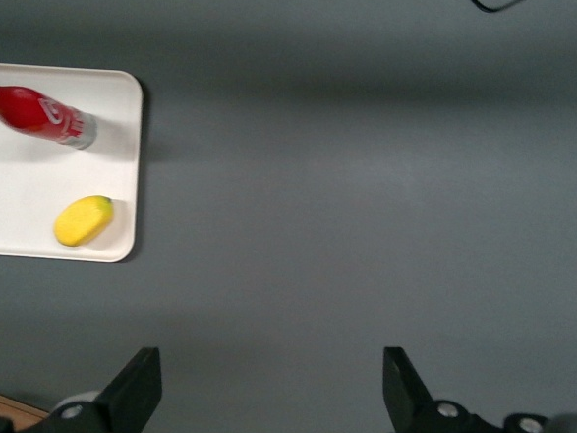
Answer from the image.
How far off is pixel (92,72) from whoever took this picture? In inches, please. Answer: 21.1in
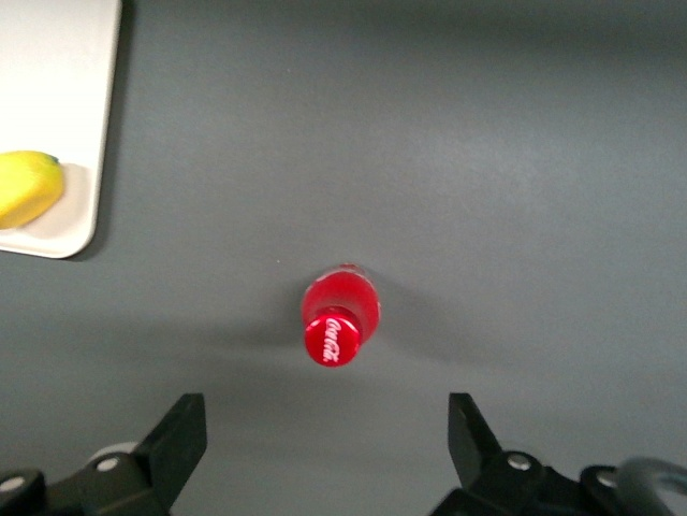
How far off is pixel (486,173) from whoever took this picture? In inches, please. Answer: 14.6in
